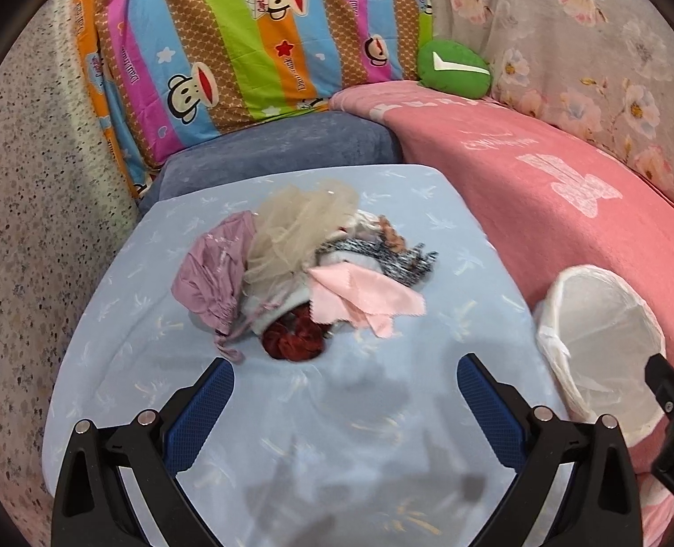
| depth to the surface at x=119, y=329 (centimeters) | 29.1 |
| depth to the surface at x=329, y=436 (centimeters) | 19.5 |
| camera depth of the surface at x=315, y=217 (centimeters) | 26.5 |
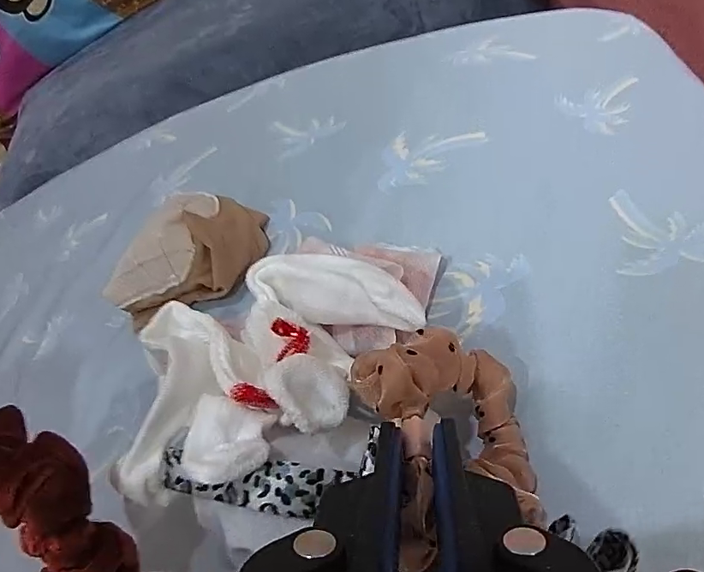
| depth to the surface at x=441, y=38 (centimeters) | 32.2 |
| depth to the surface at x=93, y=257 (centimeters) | 31.7 |
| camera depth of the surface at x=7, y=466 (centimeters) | 10.7 |
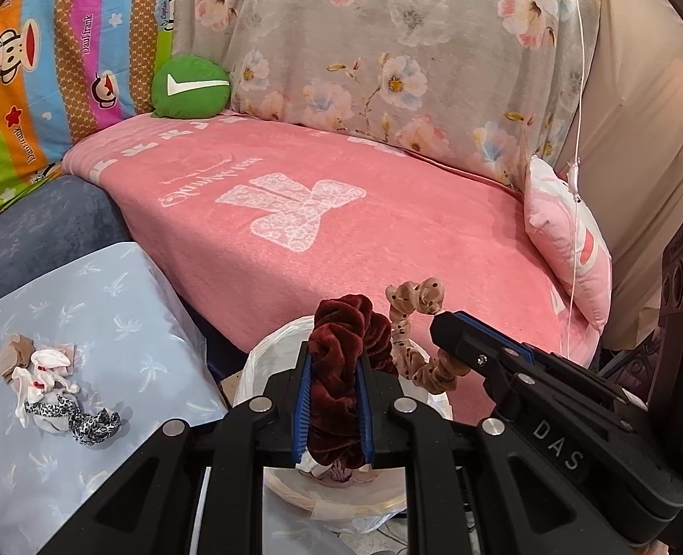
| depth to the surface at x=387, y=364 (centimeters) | 13.9 |
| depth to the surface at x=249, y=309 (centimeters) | 45.5 |
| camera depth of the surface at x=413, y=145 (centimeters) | 84.6 |
